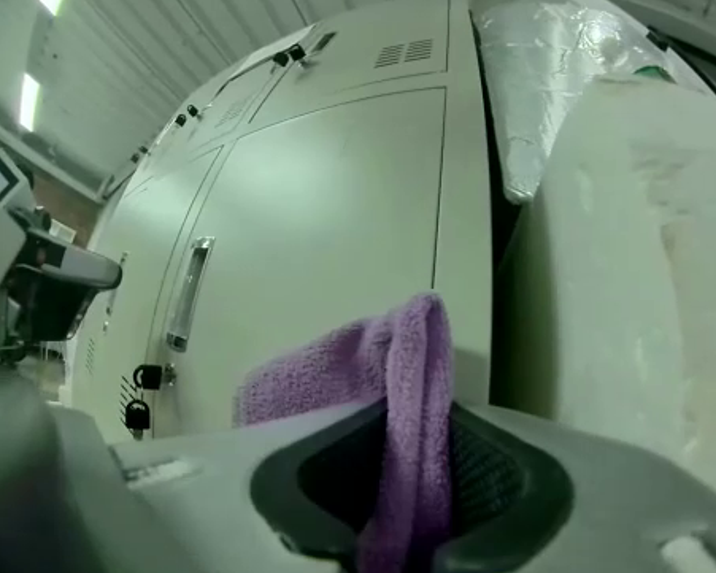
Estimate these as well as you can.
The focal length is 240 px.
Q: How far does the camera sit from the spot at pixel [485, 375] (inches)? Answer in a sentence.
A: The spot at pixel [485, 375] appears at a camera distance of 4.0 inches.
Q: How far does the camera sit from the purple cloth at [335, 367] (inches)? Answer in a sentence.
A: The purple cloth at [335, 367] appears at a camera distance of 5.0 inches.
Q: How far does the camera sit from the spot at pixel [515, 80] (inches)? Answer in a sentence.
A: The spot at pixel [515, 80] appears at a camera distance of 8.4 inches.
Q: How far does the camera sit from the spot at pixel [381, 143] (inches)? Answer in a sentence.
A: The spot at pixel [381, 143] appears at a camera distance of 6.8 inches.
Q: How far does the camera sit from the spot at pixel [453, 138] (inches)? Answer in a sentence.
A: The spot at pixel [453, 138] appears at a camera distance of 5.8 inches.
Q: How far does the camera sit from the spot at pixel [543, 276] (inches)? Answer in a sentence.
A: The spot at pixel [543, 276] appears at a camera distance of 5.2 inches.
